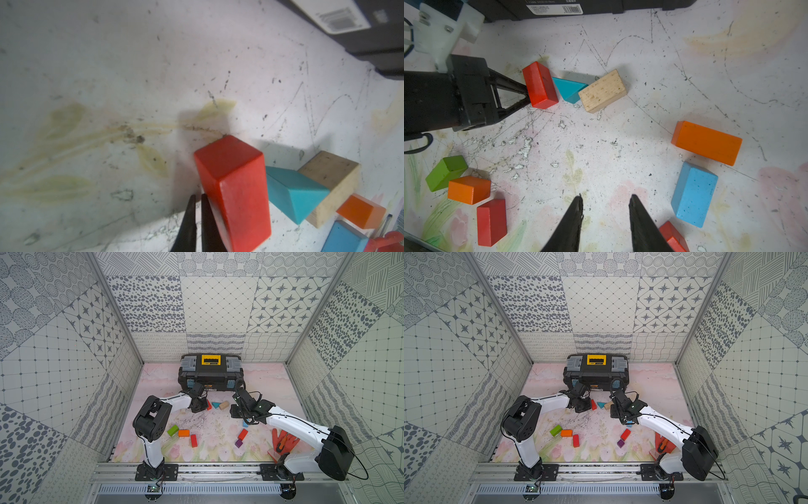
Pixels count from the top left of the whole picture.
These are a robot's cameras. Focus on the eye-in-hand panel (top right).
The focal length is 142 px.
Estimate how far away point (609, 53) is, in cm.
21.7
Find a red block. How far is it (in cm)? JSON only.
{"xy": [540, 84], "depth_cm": 21.0}
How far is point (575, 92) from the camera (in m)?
0.197
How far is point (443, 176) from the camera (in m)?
0.254
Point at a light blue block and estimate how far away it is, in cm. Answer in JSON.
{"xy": [694, 194], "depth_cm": 16.0}
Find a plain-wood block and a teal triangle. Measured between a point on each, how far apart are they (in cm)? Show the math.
Plain-wood block: at (603, 90), depth ≈ 18.8 cm
Teal triangle: at (569, 89), depth ≈ 19.9 cm
Offset across the image ≈ 4.8 cm
Depth offset = 19.9 - 18.8 = 1.1 cm
Straight-line distance = √(offset across the image² + depth offset²) = √(4.8² + 1.1²) = 4.9 cm
